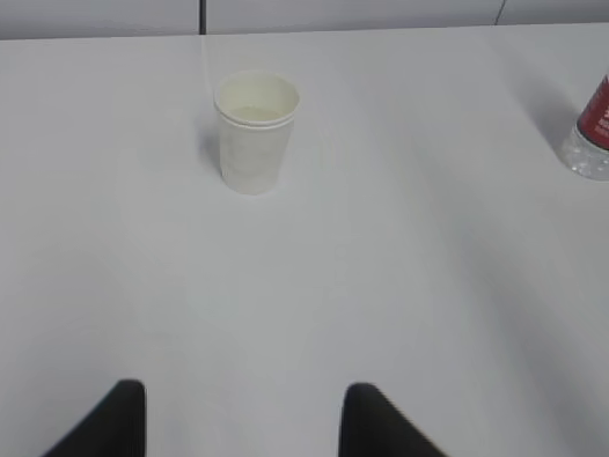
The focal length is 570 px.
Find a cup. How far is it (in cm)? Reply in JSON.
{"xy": [255, 101], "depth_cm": 48.9}
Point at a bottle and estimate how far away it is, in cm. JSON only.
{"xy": [584, 150], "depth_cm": 53.1}
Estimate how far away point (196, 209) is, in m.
0.479
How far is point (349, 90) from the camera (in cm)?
61.0
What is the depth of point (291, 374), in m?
0.380
